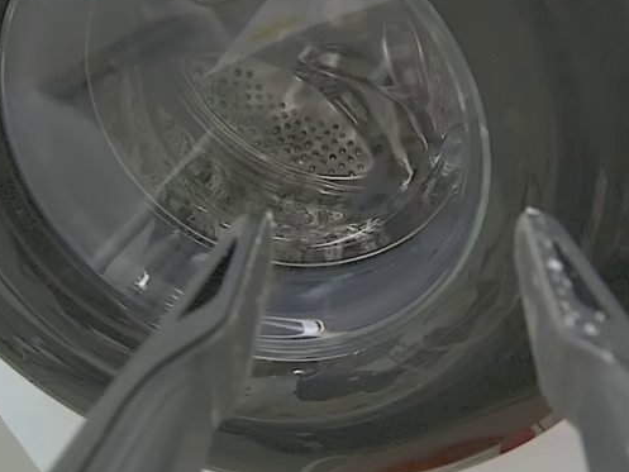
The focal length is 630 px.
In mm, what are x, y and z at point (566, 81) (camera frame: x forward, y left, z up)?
(278, -117, 72)

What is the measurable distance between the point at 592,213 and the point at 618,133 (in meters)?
0.046

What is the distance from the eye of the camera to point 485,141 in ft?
1.076

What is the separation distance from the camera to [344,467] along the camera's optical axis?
0.460m

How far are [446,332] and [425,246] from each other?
0.058 metres

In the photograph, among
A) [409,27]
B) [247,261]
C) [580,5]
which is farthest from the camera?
[409,27]

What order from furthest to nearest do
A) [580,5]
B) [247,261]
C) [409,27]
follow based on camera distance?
[409,27], [580,5], [247,261]

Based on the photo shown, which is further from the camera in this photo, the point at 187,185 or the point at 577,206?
the point at 187,185

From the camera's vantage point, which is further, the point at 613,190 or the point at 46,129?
the point at 46,129

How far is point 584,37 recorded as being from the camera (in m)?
0.261

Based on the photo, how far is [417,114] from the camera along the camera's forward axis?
0.392 metres

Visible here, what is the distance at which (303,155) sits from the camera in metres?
0.437

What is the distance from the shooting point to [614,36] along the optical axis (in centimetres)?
25.4

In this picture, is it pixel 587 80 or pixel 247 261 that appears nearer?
pixel 247 261

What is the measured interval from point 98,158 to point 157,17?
0.111m

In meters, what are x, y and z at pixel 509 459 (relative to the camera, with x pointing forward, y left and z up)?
(0.495, -0.156, -0.179)

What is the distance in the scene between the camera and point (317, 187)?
17.67 inches

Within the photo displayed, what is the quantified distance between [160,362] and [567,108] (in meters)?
0.254

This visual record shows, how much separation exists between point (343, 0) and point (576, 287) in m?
0.302

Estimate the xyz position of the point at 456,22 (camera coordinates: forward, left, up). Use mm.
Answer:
(290, -68, 103)

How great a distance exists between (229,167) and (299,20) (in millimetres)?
125

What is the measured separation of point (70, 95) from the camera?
0.415 m

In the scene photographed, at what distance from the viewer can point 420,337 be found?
412 mm
